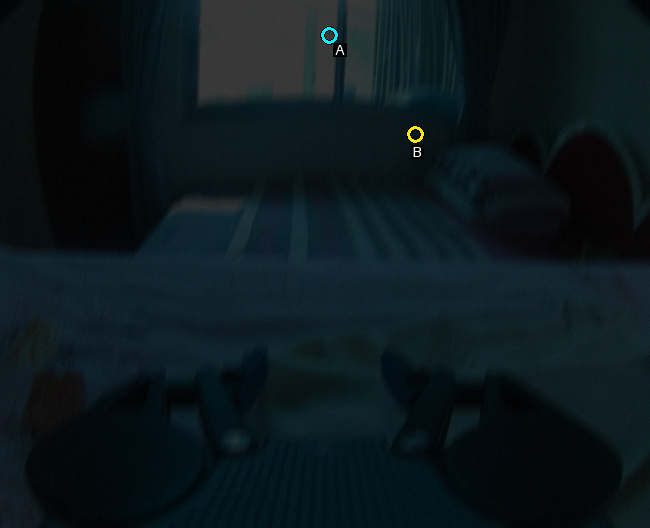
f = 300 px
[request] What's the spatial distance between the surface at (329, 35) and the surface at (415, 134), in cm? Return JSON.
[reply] {"estimate_cm": 78}
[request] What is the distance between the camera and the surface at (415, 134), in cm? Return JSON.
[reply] {"estimate_cm": 158}
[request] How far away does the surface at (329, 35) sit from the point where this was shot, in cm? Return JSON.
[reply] {"estimate_cm": 130}
